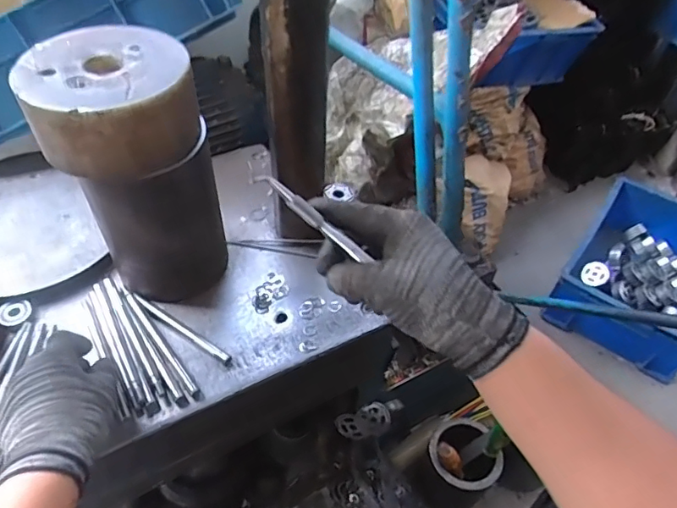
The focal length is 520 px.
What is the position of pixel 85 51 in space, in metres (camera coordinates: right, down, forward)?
(-0.229, -0.181, 0.475)

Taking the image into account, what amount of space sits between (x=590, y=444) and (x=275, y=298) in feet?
1.210

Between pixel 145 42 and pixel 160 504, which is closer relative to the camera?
pixel 145 42

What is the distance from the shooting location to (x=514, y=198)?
1.426 metres

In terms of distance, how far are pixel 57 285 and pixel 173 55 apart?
11.91 inches

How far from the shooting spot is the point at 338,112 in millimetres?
862

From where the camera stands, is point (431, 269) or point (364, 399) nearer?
point (431, 269)

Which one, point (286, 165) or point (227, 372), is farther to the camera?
point (286, 165)

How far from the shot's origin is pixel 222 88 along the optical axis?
90.7 centimetres

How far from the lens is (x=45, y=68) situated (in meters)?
0.450

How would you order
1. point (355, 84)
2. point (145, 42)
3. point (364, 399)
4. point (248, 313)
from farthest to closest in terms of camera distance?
point (355, 84) → point (364, 399) → point (248, 313) → point (145, 42)

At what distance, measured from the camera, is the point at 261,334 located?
1.888 feet

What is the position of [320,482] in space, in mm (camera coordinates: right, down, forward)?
(-32, 390, 858)

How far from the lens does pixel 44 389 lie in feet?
1.359

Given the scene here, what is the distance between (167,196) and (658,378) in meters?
1.030

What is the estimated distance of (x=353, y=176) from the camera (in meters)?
0.833

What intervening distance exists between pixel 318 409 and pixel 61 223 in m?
0.439

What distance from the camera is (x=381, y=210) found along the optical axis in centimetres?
38.4

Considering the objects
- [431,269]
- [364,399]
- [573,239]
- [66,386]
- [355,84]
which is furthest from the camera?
[573,239]

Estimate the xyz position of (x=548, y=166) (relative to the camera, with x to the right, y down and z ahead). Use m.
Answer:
(0.622, -0.255, 1.578)

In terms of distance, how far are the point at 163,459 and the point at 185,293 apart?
12.05 inches

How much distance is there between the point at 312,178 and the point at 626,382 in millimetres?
863

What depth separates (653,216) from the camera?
1.227 meters
